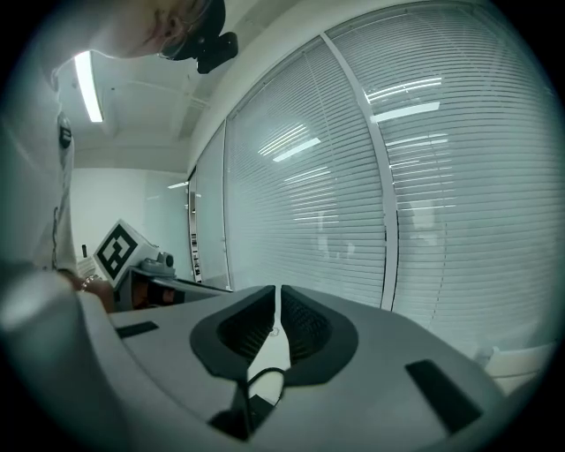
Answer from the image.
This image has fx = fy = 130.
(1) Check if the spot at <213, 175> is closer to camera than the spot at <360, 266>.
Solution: nope
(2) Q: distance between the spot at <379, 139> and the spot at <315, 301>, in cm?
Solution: about 50.2 centimetres
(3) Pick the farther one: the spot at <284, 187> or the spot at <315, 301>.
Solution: the spot at <284, 187>
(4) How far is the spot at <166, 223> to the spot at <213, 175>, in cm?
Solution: about 194.8 centimetres
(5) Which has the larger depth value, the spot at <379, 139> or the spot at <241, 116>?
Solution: the spot at <241, 116>
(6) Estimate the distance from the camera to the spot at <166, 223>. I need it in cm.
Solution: about 222.8 centimetres
